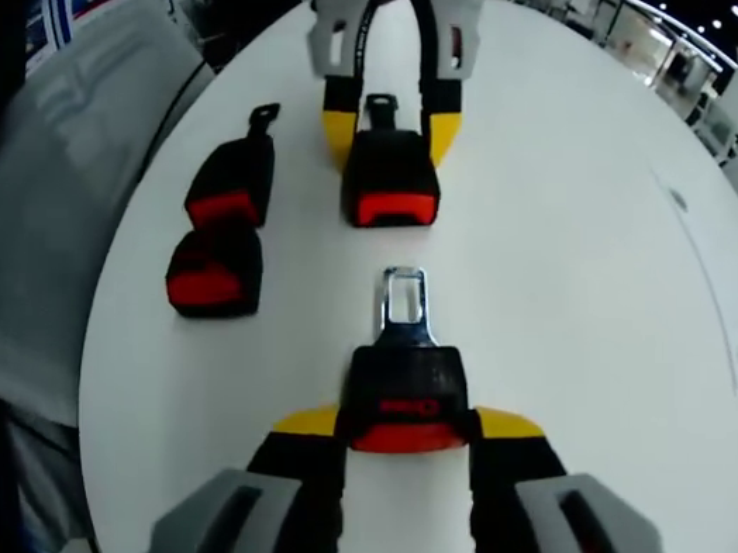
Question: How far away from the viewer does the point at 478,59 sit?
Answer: around 0.326 meters

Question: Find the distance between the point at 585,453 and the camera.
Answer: around 0.110 meters

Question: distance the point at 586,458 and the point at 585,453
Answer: around 0.003 meters

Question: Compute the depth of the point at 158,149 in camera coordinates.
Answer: around 0.231 meters

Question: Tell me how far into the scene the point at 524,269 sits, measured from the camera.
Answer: around 0.163 meters

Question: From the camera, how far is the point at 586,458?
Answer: around 0.108 meters

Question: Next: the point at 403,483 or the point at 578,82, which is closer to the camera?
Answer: the point at 403,483

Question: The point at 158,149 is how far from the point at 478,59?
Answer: around 0.426 meters

